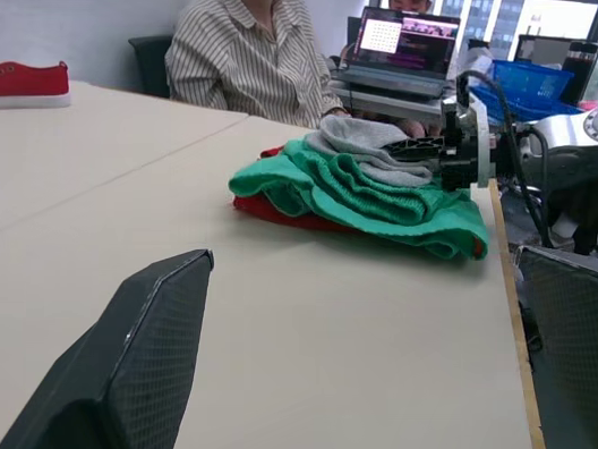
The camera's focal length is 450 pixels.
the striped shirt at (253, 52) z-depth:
39.5 inches.
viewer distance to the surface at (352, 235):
15.9 inches.
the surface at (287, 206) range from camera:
15.6 inches.
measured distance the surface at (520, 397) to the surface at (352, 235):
7.7 inches.
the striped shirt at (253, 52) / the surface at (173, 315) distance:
39.8 inches.
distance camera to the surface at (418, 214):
15.2 inches.
